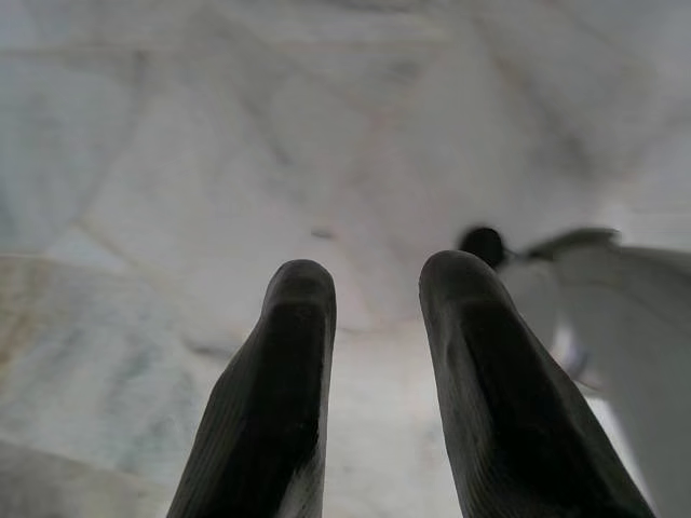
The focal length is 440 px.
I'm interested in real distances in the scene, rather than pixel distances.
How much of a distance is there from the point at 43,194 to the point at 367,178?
1.961ft

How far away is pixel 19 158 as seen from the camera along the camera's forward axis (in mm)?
804

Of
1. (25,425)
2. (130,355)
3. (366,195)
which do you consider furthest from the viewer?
(25,425)

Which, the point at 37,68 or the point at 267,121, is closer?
the point at 267,121

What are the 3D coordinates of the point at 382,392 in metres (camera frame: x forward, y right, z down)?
(0.652, 0.050, 0.198)

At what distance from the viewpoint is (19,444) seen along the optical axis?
78.5 centimetres

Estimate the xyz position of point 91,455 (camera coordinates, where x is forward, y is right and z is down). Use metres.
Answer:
(0.757, -0.446, 0.342)

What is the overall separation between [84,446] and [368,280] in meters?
0.580

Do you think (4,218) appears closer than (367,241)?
No

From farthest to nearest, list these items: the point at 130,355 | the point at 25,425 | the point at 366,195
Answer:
the point at 25,425 > the point at 130,355 > the point at 366,195

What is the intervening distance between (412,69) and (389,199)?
18.0cm

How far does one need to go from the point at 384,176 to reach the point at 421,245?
11.0 centimetres

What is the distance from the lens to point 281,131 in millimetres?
634

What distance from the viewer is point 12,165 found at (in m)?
0.804

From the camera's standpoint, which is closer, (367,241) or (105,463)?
(367,241)

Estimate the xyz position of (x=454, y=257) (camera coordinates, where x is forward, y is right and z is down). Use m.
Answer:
(0.096, 0.023, 0.000)

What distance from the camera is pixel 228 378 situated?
0.066 metres

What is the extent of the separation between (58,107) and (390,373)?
755 mm

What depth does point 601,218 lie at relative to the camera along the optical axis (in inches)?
23.48

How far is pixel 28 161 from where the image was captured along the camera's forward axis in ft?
2.626

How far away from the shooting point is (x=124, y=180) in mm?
741

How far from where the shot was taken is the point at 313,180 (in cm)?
63.3

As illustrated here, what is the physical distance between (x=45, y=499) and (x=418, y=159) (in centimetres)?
87.8
